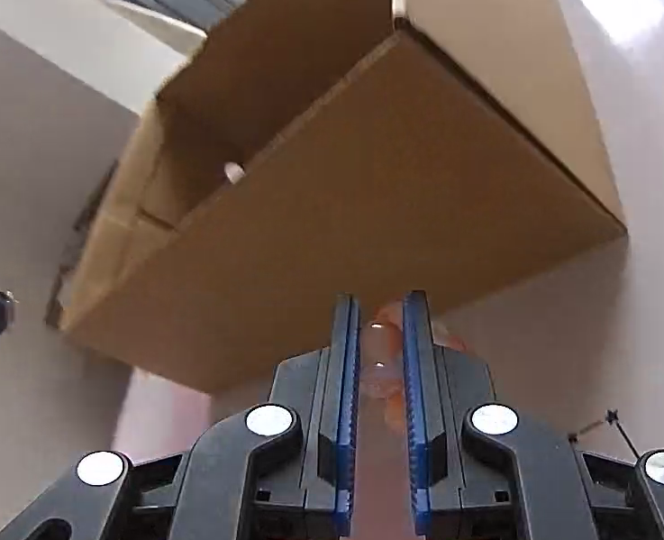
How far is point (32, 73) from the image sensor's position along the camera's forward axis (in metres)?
1.016

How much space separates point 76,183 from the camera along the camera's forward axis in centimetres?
129.1

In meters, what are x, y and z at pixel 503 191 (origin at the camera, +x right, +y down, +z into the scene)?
(0.052, -0.023, 0.163)

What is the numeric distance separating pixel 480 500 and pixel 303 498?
0.025 metres

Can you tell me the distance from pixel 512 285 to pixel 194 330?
149 millimetres

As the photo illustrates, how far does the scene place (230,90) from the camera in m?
0.387

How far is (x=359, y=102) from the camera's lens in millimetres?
136

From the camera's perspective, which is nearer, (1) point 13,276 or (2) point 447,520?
(2) point 447,520

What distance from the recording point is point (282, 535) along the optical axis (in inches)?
3.05

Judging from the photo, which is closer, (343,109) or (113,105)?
(343,109)

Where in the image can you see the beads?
(379,352)

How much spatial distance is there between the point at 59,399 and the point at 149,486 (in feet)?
4.690

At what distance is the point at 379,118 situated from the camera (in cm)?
14.0

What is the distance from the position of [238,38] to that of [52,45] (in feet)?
3.013

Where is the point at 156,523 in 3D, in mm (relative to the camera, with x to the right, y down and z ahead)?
(-27, 40, 77)

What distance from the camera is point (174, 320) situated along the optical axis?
25.6cm

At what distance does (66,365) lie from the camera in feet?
4.414

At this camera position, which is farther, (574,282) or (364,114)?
(574,282)
